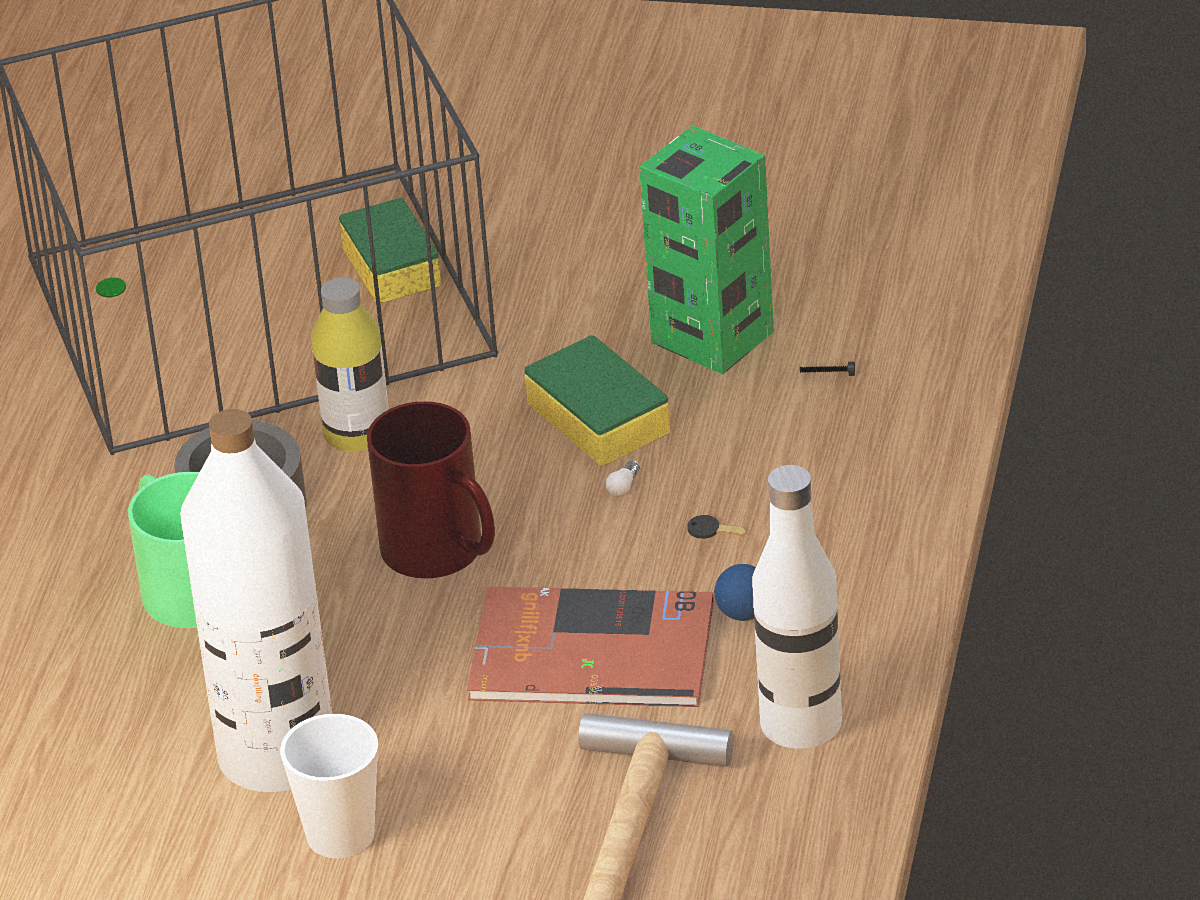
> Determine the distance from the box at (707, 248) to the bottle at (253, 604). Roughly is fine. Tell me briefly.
I get 0.6 metres.
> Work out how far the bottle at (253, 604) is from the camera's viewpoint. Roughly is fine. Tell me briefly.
About 3.4 metres from the camera.
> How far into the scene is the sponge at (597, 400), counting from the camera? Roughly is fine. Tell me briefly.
Somewhere near 3.8 metres.
